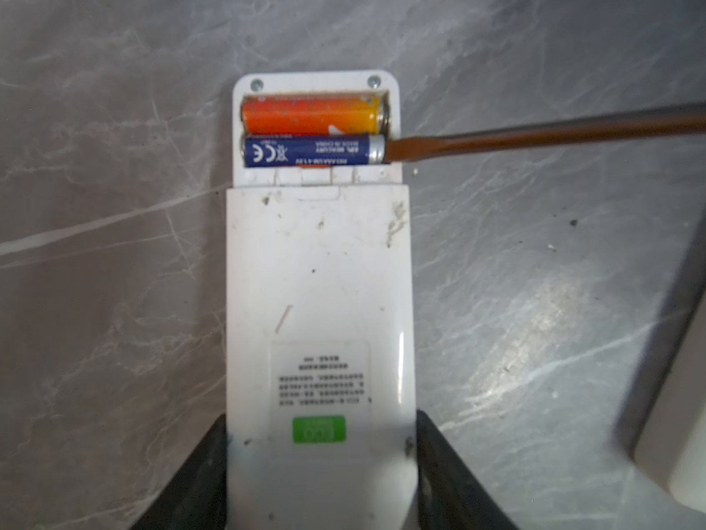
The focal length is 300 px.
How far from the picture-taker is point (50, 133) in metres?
0.106

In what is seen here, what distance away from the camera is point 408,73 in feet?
0.337

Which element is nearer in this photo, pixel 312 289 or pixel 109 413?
pixel 312 289

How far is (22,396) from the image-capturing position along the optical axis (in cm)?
12.1

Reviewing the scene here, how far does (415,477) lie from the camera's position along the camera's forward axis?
0.280ft

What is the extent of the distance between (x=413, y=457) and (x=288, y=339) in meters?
0.046

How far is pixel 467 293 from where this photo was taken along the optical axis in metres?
0.111

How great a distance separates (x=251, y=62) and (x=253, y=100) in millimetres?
24

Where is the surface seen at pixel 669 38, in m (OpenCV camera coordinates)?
(0.097, -0.065, 0.101)

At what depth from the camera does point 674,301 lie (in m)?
0.110

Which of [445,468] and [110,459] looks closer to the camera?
[445,468]

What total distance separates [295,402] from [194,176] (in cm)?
8.5

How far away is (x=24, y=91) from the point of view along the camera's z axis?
10.5 centimetres

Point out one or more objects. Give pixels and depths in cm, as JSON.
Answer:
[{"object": "white remote control", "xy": [319, 284], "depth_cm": 8.4}]

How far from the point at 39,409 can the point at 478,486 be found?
17.8cm

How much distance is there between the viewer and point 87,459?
124mm

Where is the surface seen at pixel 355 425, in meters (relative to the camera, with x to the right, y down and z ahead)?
(0.000, 0.042, 0.084)

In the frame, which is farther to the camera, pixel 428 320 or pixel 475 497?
pixel 428 320
